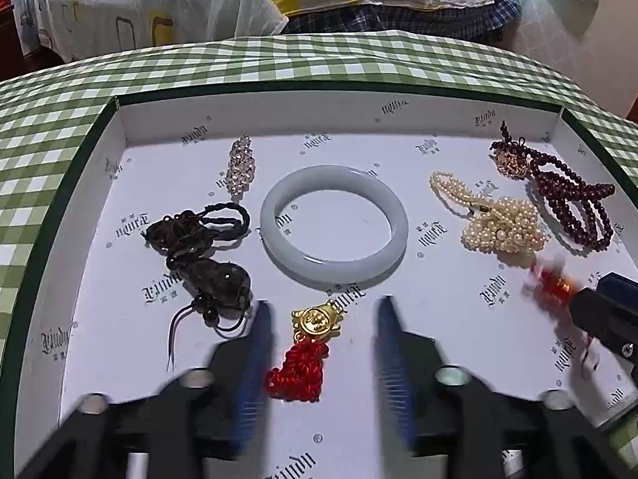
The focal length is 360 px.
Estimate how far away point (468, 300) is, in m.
0.150
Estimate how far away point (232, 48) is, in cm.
33.6
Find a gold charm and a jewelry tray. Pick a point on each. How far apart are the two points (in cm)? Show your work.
Gold charm: at (315, 324), depth ≈ 13.1 cm
Jewelry tray: at (102, 298), depth ≈ 13.2 cm
Gap in the image plane ≈ 9.4 cm
Depth gap = 13.2 - 13.1 = 0.1 cm
Distance = √(gap in the image plane² + depth gap²) = √(9.4² + 0.1²) = 9.4 cm
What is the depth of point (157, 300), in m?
0.135
